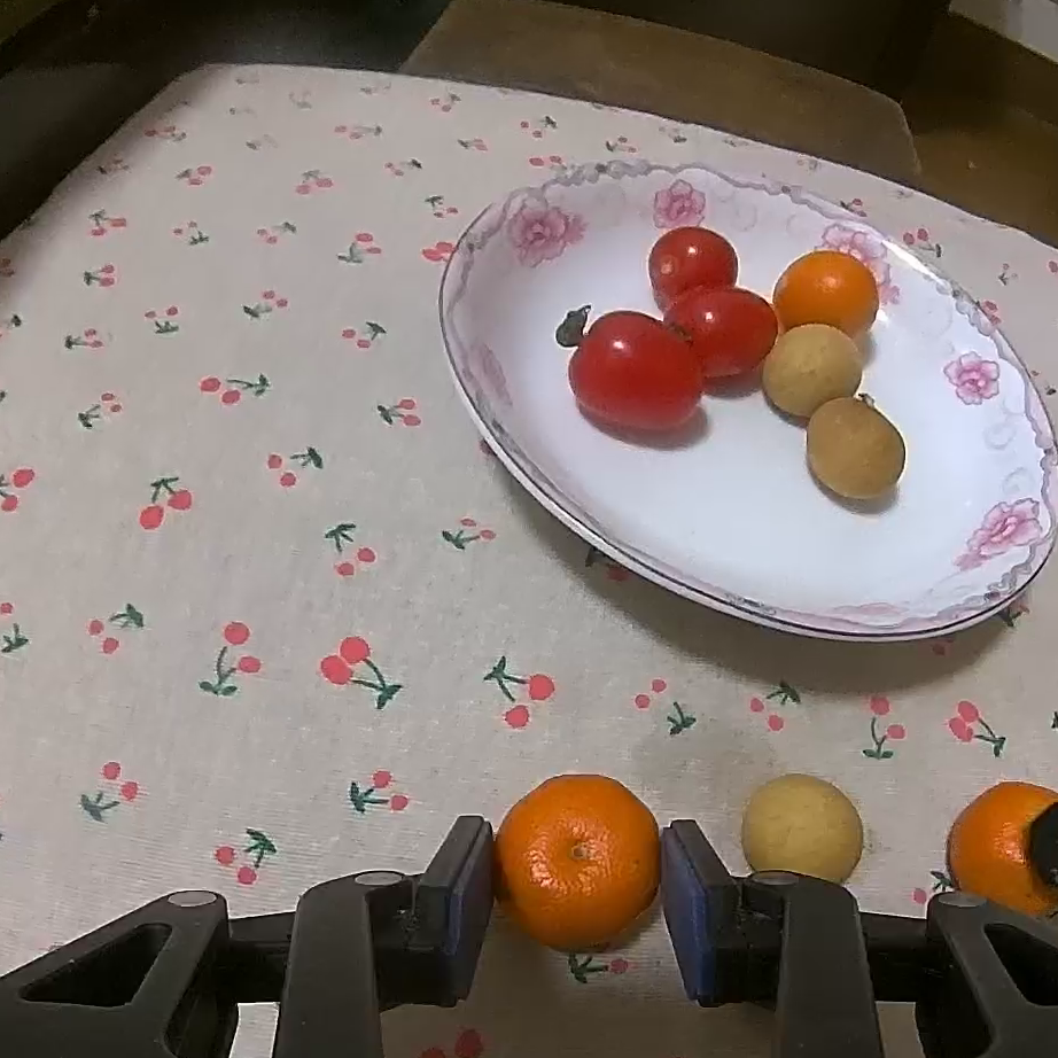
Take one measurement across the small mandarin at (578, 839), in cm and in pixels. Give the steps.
Actual size: about 3.2 cm
Edges: (578, 775), (578, 951)
Size in the image = 951 - 775 = 176 px
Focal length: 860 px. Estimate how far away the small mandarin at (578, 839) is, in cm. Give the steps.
Depth = focal length * actual size / size in the image = 860 * 3.2 / 176 = 15.6 cm
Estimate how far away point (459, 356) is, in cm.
19.4
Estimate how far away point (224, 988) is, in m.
0.089
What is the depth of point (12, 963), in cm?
14.1
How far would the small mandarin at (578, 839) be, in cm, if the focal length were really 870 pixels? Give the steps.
Depth = focal length * actual size / size in the image = 870 * 3.2 / 176 = 15.8 cm
